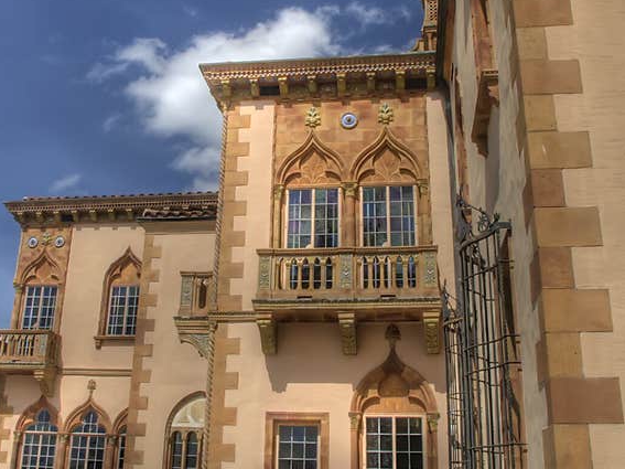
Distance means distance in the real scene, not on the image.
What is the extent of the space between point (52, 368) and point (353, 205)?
1308 centimetres

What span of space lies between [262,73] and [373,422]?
27.9 feet

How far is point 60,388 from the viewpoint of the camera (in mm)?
24056

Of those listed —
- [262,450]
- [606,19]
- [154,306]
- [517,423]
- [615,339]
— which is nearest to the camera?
[615,339]

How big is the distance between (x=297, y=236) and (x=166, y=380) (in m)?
7.16

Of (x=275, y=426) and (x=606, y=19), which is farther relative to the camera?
(x=275, y=426)

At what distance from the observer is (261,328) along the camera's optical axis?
1531 cm

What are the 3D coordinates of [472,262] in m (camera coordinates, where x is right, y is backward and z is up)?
(1.83, -8.43, -0.32)

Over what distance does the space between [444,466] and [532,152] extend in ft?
32.4

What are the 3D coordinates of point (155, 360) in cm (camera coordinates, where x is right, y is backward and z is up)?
(-463, -2137, -371)

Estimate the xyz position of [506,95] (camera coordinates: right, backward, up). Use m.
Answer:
(2.01, -7.63, 1.44)

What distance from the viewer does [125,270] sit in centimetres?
2543

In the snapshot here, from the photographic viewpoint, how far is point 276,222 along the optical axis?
654 inches

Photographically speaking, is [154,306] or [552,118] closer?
[552,118]

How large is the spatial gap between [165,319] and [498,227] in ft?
50.7

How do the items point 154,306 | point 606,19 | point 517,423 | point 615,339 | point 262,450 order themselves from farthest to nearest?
point 154,306 → point 262,450 → point 517,423 → point 606,19 → point 615,339

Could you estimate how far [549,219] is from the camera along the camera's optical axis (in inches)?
249

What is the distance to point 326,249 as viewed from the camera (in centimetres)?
1570

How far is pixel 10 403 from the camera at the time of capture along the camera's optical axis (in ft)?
79.1

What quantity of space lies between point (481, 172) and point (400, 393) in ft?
21.6

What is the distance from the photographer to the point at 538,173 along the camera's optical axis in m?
6.47

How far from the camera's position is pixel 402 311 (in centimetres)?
1518

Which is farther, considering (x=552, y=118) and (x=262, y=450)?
(x=262, y=450)
